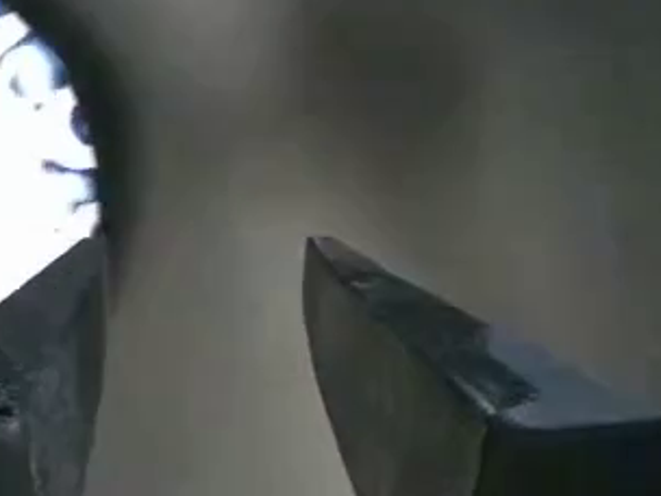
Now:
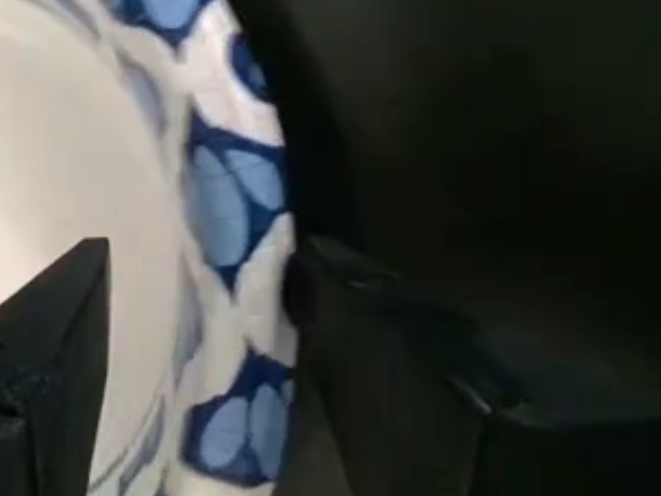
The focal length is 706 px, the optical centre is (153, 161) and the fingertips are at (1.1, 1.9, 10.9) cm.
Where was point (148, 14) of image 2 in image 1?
[24, 93]
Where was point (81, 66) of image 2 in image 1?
out of view
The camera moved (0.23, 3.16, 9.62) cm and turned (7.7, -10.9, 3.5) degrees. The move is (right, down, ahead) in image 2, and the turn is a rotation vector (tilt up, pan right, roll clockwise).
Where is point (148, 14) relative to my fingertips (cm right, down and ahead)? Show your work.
Match in image 1: (24, 93)
Lens distortion: small
Without the rotation = (24, 93) rotated by (-7.7, 10.9, -3.5) degrees = (159, 192)
Shift in y = 192 - 14 = 178 px
Pixels from centre = 192 - 161 = 31 px
Depth = (focal length · move down - pixels from centre · move ahead) / shift = (706 · 3.16 - 31 · 9.62) / 178 = (2230.96 - 298.22) / 178 = 1932.74 / 178 = 10.9 cm
Right of the camera = (x - centre x) · depth / focal length = (148 - 153) · 10.9 / 706 = -0.1 cm
Down from the camera = (y - centre y) · depth / focal length = (14 - 161) · 10.9 / 706 = -2.3 cm
Offset = (right, down, depth) - fingertips = (-0.1, -2.3, 10.9) - (1.1, 1.9, 10.9) = (-1.2, -4.2, 0.0) cm
Between the fingers? no
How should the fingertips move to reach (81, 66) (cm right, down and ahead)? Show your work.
Match in image 1: out of view, so can't triangulate
Depth ≈ 14.8 cm
Right of the camera = (x - centre x) · depth / focal length = (81 - 153) · 14.8 / 706 = -1.5 cm
Down from the camera = (y - centre y) · depth / focal length = (66 - 161) · 14.8 / 706 = -2.0 cm
Offset = (right, down, depth) - fingertips = (-1.5, -2.0, 14.8) - (1.1, 1.9, 10.9) = (-2.6, -3.9, 3.9) cm
Between the fingers? no
